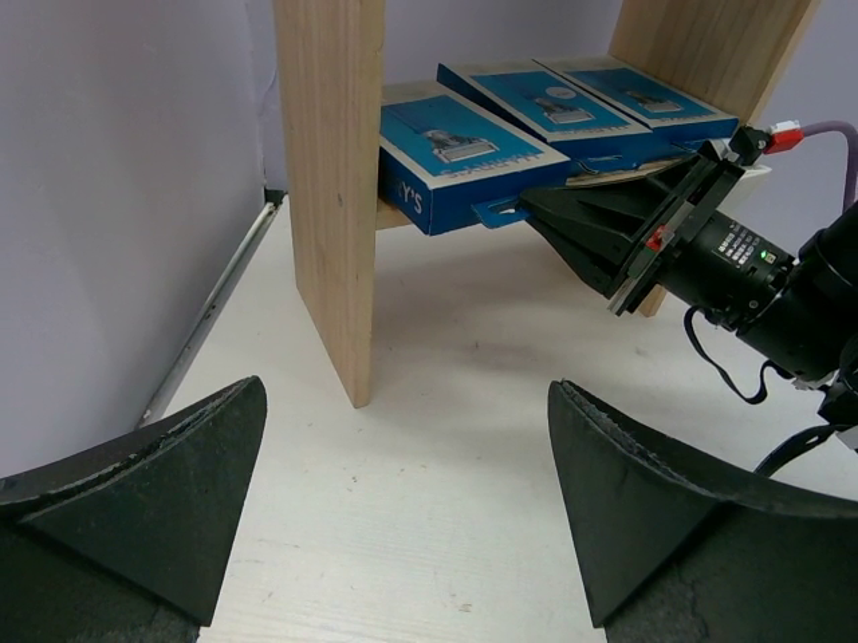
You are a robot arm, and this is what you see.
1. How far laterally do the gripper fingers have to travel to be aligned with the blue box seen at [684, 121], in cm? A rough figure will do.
right by 23
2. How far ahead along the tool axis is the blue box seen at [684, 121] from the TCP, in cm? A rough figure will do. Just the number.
36
